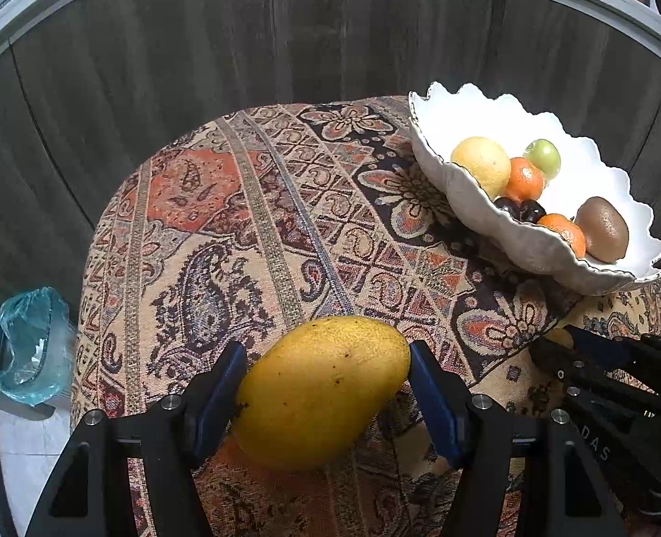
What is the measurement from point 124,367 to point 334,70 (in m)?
0.484

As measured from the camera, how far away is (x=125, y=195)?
0.759 ft

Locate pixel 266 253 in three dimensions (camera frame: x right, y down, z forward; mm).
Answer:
(-43, -10, 190)

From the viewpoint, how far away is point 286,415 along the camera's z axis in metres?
0.083

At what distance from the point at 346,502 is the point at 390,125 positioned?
357mm

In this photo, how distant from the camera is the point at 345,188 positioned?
23.5 centimetres

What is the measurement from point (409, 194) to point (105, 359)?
0.855ft

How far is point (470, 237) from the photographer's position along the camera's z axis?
208mm

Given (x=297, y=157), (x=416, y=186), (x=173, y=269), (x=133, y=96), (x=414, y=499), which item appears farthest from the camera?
(x=133, y=96)

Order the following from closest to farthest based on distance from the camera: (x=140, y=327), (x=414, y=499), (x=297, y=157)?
(x=414, y=499) < (x=140, y=327) < (x=297, y=157)

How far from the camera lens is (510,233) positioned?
0.145 meters

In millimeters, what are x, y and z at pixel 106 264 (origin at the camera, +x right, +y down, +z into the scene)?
(-177, -4, 179)

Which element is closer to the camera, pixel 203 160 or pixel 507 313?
pixel 507 313

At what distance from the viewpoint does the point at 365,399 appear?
3.62 inches

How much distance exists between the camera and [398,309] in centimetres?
16.7

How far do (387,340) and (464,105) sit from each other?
29.7 cm

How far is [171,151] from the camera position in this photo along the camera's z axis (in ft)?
0.902

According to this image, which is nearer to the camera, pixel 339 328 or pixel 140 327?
pixel 339 328

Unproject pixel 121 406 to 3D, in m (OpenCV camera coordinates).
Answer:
(-0.119, 0.079, 0.119)

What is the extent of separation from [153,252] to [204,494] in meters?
0.167

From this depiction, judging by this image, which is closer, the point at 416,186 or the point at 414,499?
the point at 414,499

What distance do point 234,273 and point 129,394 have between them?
10.2 centimetres

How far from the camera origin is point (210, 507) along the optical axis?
0.093 metres
